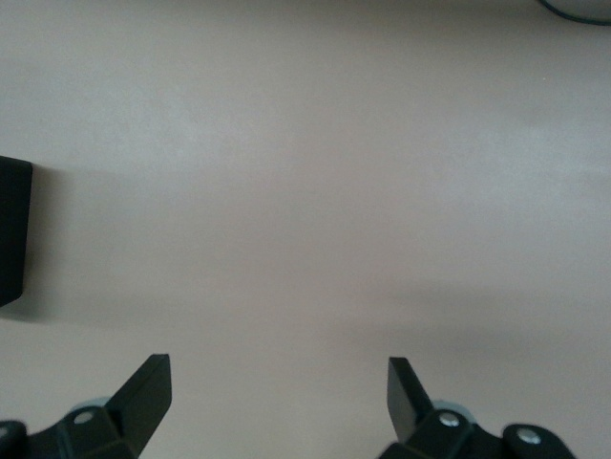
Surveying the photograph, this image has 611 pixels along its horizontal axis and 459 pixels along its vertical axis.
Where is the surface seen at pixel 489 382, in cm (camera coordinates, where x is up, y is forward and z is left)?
(-25.0, 60.4, -29.9)

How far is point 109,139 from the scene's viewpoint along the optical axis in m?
0.575

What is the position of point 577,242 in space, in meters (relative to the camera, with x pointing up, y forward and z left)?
(-0.018, 0.582, -0.428)

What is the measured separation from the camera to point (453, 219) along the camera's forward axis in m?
0.581

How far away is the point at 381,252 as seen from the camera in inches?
23.09

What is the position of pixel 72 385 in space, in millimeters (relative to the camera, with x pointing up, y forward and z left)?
(-258, 610, 394)

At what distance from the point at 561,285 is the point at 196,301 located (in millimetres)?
589

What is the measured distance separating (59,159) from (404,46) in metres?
0.565

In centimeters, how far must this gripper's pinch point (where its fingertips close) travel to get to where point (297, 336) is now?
44.9

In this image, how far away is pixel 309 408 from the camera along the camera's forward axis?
610 mm

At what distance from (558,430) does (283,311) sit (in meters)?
0.499

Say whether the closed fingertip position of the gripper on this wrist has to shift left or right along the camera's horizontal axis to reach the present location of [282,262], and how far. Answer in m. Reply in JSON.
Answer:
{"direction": "left", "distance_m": 0.030}

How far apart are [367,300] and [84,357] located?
47.5cm

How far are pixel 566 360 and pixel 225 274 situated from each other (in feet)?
1.879

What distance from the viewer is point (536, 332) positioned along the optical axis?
59.5 centimetres

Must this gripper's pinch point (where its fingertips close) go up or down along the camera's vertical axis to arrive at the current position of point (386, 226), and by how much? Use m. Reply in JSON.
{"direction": "up", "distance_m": 0.067}

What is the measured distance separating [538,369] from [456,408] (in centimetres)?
14.9

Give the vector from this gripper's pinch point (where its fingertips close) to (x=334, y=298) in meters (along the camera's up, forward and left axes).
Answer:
(-0.049, 0.430, -0.054)

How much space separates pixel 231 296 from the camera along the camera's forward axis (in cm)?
59.5

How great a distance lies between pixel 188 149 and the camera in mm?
575

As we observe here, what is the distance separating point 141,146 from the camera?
1.888 ft

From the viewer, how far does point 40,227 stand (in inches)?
23.15
